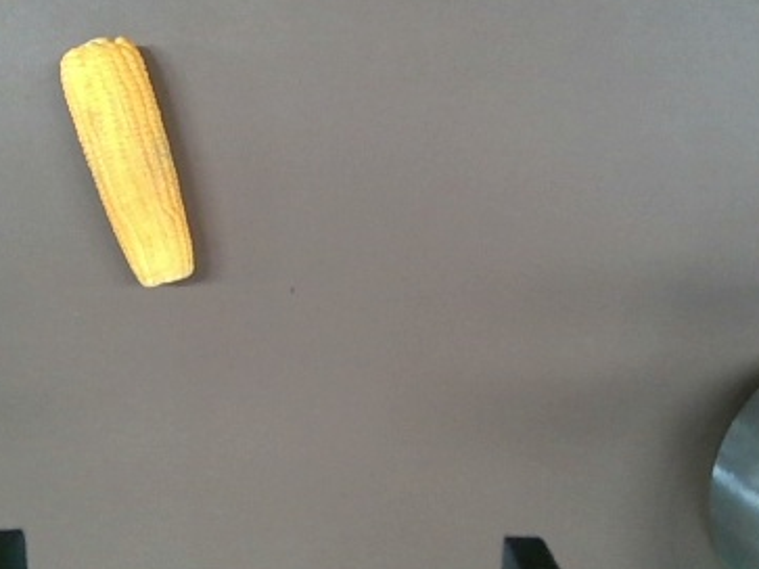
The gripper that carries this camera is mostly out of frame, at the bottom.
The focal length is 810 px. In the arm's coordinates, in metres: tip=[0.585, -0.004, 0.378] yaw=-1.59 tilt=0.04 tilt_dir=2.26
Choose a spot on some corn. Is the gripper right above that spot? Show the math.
Corn: pixel (103, 74)
Where the gripper would land: (322, 267)
Gap right in the picture ~ -0.127 m
Gap up in the picture ~ 0.125 m
Picture right, in the arm's axes = (cos(yaw), sin(yaw)) = (cos(-1.59), sin(-1.59)) = (-0.019, -1.000)
Picture up, in the arm's axes = (-sin(yaw), cos(yaw)) = (1.000, -0.019)
Move = gap right * picture right + gap up * picture up = -0.127 * (-0.019, -1.000) + 0.125 * (1.000, -0.019) = (0.127, 0.125) m
New position = tip + move = (0.585, -0.004) + (0.127, 0.125) = (0.712, 0.121) m
Length of the move = sqrt(0.127**2 + 0.125**2) = 0.178 m
Lined up (within 0.02 m)? 0.178 >= 0.02, so no
